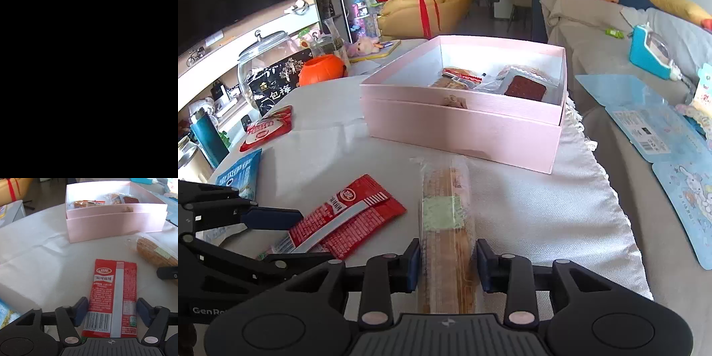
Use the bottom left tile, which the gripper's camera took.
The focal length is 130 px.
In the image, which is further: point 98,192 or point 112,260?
point 98,192

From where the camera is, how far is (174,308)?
0.474ft

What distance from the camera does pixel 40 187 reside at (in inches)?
104.70

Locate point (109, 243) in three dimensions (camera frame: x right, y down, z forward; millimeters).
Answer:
(36, -43, 240)

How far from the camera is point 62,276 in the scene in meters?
0.20

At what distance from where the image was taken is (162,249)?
0.18 meters

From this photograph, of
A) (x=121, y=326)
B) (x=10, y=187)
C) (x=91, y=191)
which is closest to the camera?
(x=121, y=326)

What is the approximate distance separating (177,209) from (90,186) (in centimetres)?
44.9

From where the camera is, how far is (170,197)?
1.922 feet

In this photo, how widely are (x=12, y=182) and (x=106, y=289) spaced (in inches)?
69.18

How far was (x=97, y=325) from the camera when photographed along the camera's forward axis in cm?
13.7

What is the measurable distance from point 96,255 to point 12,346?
187 millimetres

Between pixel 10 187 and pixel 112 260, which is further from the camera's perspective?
pixel 10 187

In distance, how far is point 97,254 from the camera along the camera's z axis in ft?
0.73

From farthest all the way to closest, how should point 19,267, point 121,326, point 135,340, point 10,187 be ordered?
point 10,187 > point 19,267 > point 121,326 > point 135,340

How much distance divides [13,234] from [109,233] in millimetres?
241

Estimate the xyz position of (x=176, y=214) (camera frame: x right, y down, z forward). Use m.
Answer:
(0.381, -0.241, 0.474)

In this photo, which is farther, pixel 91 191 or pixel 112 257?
pixel 91 191

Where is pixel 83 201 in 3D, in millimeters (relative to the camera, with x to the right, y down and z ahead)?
(-21, -181, 345)

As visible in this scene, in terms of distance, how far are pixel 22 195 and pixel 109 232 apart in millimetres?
1750

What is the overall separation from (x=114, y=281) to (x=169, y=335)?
0.322 feet

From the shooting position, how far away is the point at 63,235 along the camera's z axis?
0.27 metres

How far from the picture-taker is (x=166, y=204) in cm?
21.2
